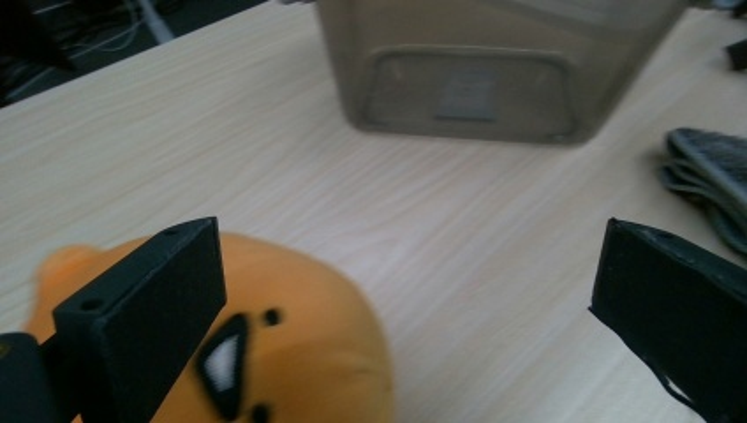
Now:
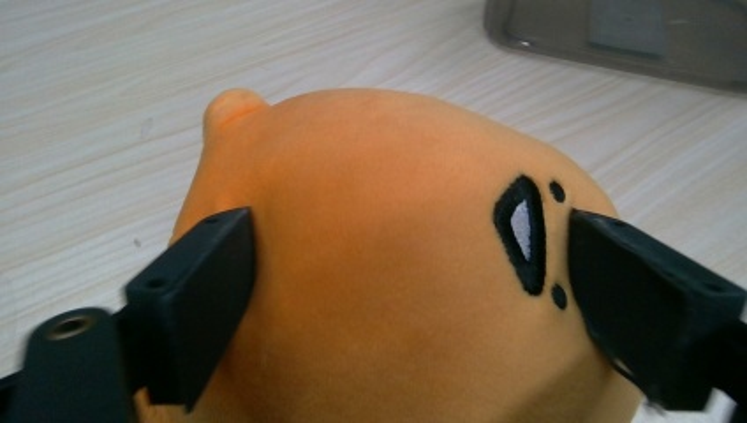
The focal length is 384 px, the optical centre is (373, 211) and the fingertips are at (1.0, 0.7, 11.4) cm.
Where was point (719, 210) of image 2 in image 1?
[537, 252]
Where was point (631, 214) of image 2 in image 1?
[465, 269]
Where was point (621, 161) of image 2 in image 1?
[457, 222]
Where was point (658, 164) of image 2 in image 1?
[488, 220]
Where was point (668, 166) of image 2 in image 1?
[496, 220]
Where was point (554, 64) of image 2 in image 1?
[405, 139]
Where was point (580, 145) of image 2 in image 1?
[424, 213]
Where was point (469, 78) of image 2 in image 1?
[333, 164]
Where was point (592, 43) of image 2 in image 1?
[436, 116]
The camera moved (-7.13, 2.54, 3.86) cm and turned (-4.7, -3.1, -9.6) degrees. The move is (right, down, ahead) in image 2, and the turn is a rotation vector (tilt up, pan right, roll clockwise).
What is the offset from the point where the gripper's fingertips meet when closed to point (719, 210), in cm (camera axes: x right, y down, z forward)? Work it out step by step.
Match in image 1: (537, 252)
Lens distortion: small
Corrected for the turn = (537, 252) rotated by (4.7, 3.1, 9.6) degrees = (554, 250)
Disparity in x = 554 - 719 = -165 px
Pixels from centre = 554 - 373 = 181 px
Depth = (focal length * move right - pixels from centre * move ahead) / disparity = (384 * (-7.13) - 181 * 3.86) / (-165) = (-2737.92 - 698.66) / (-165) = -3436.58 / (-165) = 20.8 cm
Right of the camera ≈ 19.0 cm
Down from the camera ≈ -0.1 cm
From the fingertips = (right, down, depth) - fingertips = (19.0, -0.1, 20.8) - (1.0, 0.7, 11.4) = (18.0, -0.8, 9.4) cm
Would closing now pinch that exact spot? no
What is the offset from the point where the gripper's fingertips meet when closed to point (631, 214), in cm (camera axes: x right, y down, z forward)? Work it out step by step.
Match in image 1: (465, 269)
Lens distortion: small
Corrected for the turn = (465, 269) rotated by (4.7, 3.1, 9.6) degrees = (478, 254)
Disparity in x = 478 - 631 = -153 px
Pixels from centre = 478 - 373 = 105 px
Depth = (focal length * move right - pixels from centre * move ahead) / disparity = (384 * (-7.13) - 105 * 3.86) / (-153) = (-2737.92 - 405.3) / (-153) = -3143.22 / (-153) = 20.5 cm
Right of the camera = (x - centre x) * depth / focal length = (631 - 373) * 20.5 / 384 = 13.8 cm
Down from the camera = (y - centre y) * depth / focal length = (214 - 211) * 20.5 / 384 = 0.2 cm
From the fingertips = (right, down, depth) - fingertips = (13.8, 0.2, 20.5) - (1.0, 0.7, 11.4) = (12.8, -0.5, 9.1) cm
Would closing now pinch that exact spot? no
